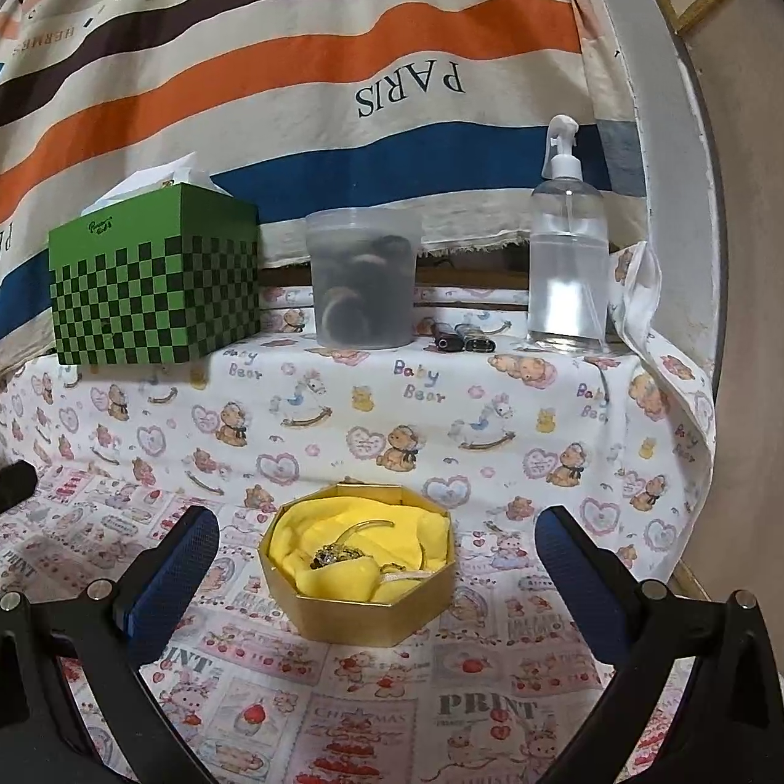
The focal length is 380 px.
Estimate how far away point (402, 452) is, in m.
0.275
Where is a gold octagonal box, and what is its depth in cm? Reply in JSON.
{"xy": [361, 606], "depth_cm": 17.1}
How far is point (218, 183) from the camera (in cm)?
31.5
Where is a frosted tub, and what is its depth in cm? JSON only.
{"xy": [364, 279], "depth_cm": 26.2}
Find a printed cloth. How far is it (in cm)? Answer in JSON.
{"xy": [367, 717], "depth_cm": 13.3}
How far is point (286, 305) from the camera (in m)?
0.365
